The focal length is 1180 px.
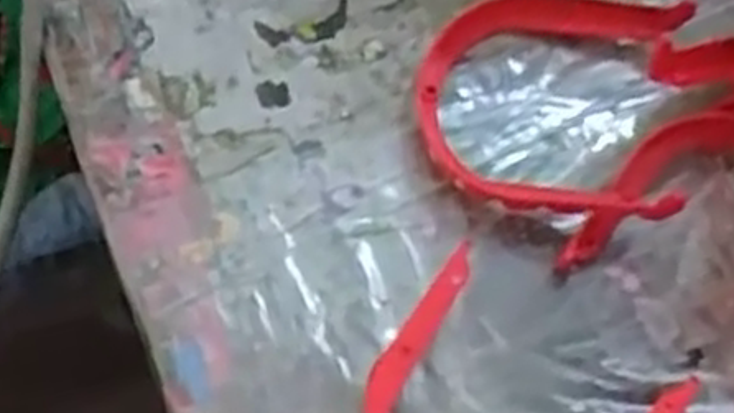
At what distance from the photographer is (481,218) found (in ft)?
1.155

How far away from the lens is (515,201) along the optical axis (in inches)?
13.67

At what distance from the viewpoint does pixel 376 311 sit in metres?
0.337

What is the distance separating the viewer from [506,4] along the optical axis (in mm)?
377

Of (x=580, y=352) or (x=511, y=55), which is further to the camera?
(x=511, y=55)

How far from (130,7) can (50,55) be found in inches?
1.19

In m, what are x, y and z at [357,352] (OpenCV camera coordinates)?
(-0.003, 0.042, 0.335)

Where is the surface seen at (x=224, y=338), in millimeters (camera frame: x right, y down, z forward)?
(-40, 38, 333)

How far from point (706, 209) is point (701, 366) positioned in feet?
0.161

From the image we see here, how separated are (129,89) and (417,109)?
0.088 m

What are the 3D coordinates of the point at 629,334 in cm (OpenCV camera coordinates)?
(7.4, 3.6, 34.2)

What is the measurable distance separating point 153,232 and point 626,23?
15.8cm

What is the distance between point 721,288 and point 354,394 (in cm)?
11.0

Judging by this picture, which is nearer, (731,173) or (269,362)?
(269,362)

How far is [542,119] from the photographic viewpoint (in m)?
0.369

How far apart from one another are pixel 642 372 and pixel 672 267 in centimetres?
3.3

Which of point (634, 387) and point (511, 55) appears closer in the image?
point (634, 387)

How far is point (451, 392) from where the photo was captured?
333 millimetres

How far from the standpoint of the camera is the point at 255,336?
333 millimetres

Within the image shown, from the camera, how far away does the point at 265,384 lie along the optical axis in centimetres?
32.6

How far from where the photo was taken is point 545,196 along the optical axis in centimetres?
34.4
